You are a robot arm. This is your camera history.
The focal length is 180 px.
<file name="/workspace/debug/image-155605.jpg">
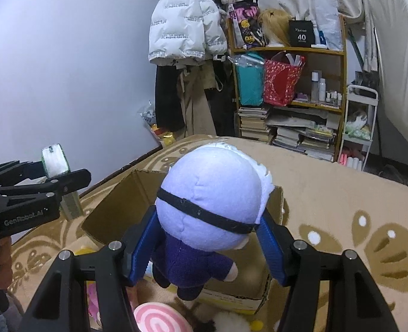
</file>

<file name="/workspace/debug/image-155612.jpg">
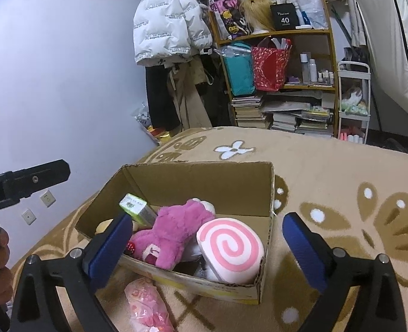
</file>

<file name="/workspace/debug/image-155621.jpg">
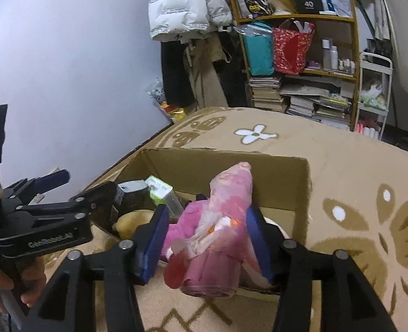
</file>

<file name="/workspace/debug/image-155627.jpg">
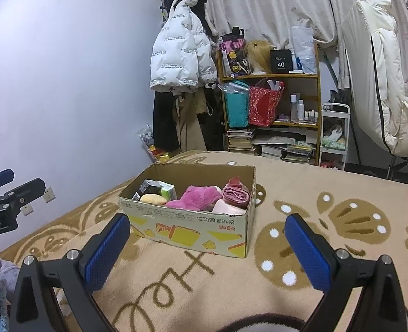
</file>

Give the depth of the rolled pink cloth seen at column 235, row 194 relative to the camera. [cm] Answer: 28.9
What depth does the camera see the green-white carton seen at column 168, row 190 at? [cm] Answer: 37.7
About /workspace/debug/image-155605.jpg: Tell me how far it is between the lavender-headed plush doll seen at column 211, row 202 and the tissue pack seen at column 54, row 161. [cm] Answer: 17.0
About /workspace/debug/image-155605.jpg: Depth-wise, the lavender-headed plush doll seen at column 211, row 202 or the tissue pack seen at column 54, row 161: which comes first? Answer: lavender-headed plush doll
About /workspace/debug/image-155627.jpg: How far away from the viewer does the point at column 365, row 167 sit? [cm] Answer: 103.9
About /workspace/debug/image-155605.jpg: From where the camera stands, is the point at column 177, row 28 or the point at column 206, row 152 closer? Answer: point at column 206, row 152
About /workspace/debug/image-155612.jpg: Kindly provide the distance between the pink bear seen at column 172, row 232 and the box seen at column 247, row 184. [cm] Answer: 11.4
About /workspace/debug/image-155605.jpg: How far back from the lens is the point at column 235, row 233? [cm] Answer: 9.3
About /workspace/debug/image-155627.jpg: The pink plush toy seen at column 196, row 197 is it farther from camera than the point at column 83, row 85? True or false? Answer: false
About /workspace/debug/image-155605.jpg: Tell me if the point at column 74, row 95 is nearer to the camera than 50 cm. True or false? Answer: false
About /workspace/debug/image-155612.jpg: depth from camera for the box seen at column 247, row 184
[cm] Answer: 23.7
